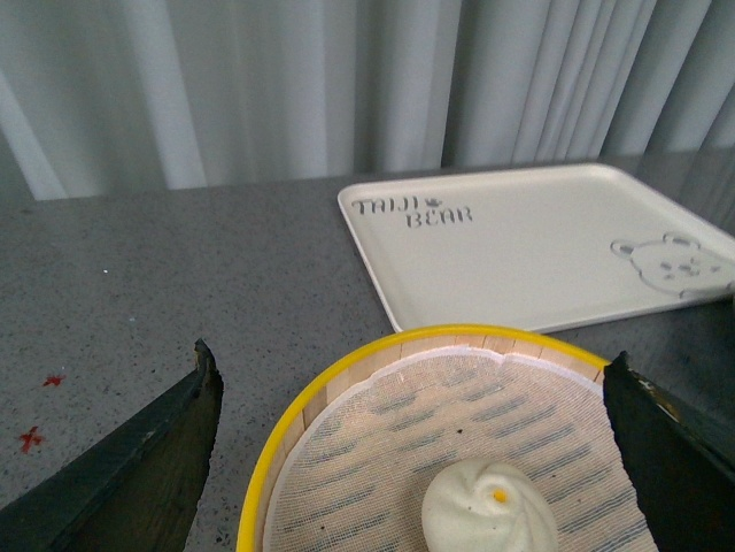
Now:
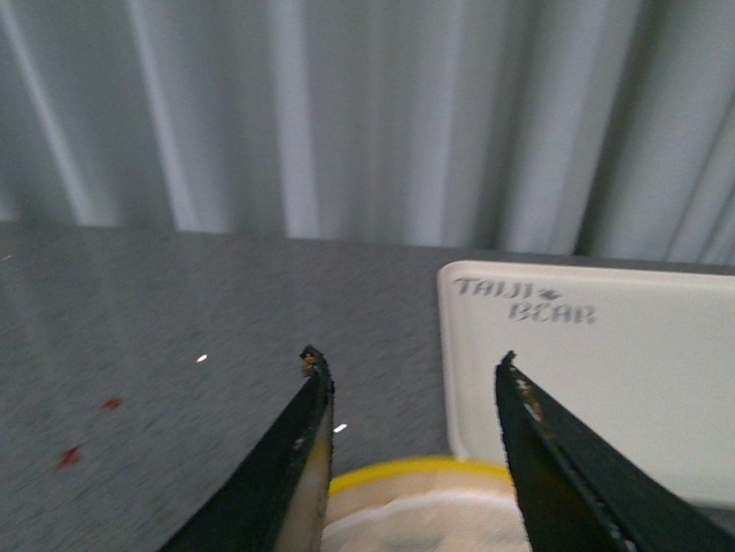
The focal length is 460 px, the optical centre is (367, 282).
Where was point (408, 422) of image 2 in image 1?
[353, 325]
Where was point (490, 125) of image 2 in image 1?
[357, 54]
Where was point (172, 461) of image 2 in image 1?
hidden
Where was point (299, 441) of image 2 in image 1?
on the gripper
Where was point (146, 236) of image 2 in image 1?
[1, 212]
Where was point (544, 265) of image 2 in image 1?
[422, 179]
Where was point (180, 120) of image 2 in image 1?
[17, 69]
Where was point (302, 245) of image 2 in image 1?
[191, 195]
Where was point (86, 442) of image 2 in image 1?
[47, 417]
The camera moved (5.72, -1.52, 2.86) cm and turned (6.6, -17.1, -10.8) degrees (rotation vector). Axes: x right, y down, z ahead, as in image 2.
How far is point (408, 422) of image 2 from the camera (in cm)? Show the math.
In image 1: (353, 325)
Lens distortion: small
With the camera's turn undone = (353, 325) rotated by (-6.6, 17.1, 10.8) degrees = (480, 392)
Shift in x = 480 − 408 = 72 px
Pixels from centre = 480 − 367 = 113 px
Depth = (focal length × move right − pixels from centre × move ahead) ÷ shift = (460 × 5.72 − 113 × 2.86) ÷ 72 = (2631.2 − 323.18) ÷ 72 = 2308.02 ÷ 72 = 32.1 cm
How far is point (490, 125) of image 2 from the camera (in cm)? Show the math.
In image 1: (357, 54)
Lens distortion: small
With the camera's turn undone = (357, 54) rotated by (-6.6, 17.1, 10.8) degrees = (533, 122)
Shift in x = 533 − 490 = 43 px
Pixels from centre = 533 − 367 = 166 px
Depth = (focal length × move right − pixels from centre × move ahead) ÷ shift = (460 × 5.72 − 166 × 2.86) ÷ 43 = (2631.2 − 474.76) ÷ 43 = 2156.44 ÷ 43 = 50.1 cm
